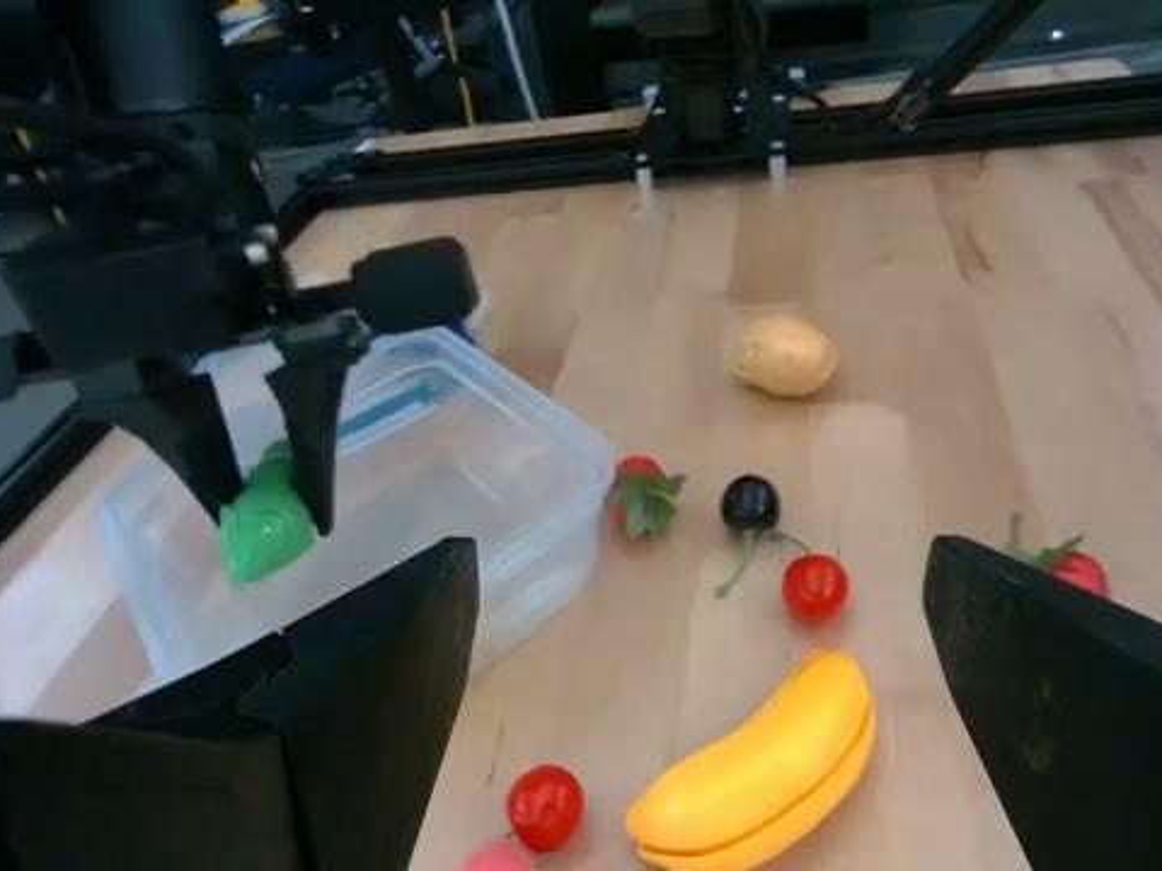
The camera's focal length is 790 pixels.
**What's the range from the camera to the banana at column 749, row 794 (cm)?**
22.8 cm

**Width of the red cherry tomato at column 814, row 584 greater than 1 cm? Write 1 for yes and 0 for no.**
1

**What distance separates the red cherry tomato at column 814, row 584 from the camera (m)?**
0.295 m

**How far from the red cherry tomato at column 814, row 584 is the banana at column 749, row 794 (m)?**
0.091 m

